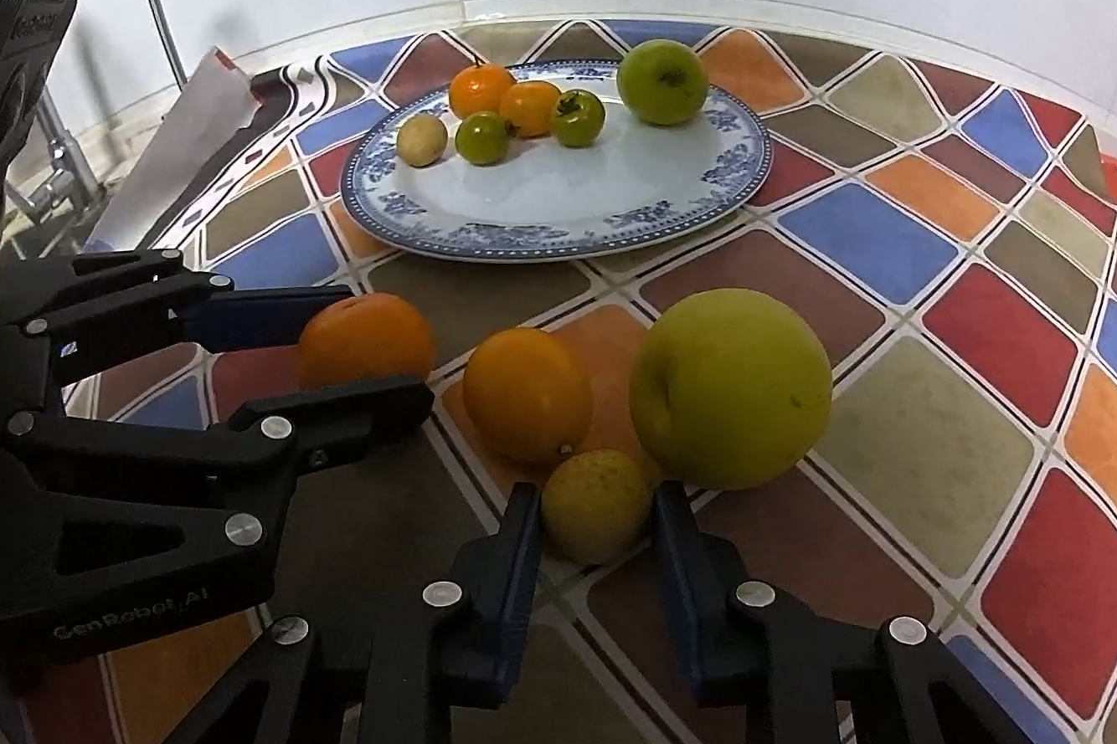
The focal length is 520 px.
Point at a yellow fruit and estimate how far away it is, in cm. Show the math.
Position in the image: (596, 497)
Endpoints: (548, 533), (644, 480)
Apparent size = sqrt((644 - 548)^2 + (533 - 480)^2) = 110 px
Real size: about 2.5 cm
Depth = focal length * real size / apparent size = 520 * 2.5 / 110 = 11.8 cm
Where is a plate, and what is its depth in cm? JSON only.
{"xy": [647, 183], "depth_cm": 22.1}
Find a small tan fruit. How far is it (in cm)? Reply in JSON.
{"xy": [419, 146], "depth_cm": 23.5}
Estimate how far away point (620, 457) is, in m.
0.117
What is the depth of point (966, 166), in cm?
25.2
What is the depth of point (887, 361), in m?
0.157
